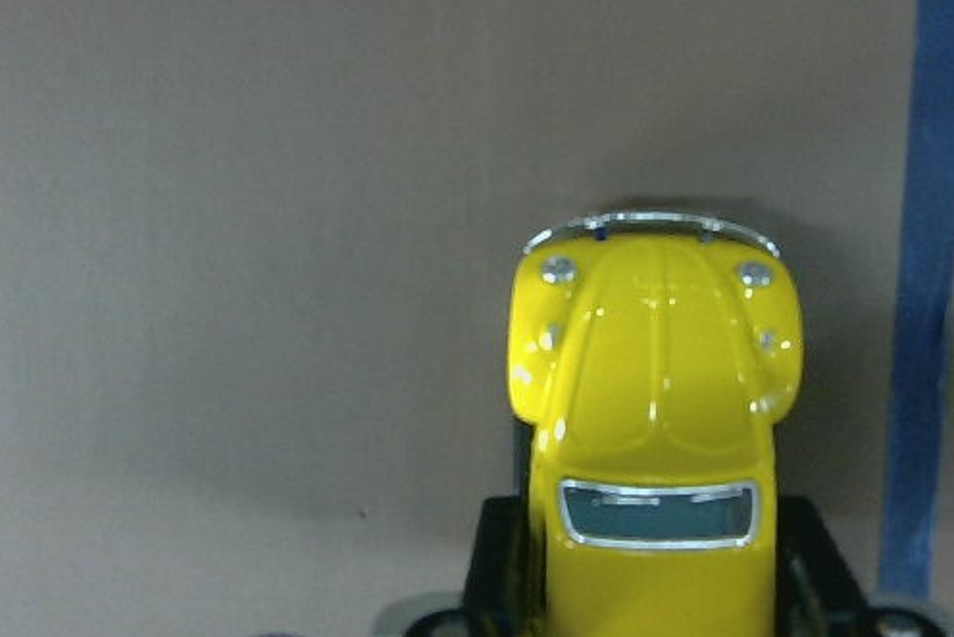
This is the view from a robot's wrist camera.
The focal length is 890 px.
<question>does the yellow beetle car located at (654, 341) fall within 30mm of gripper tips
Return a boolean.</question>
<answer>false</answer>
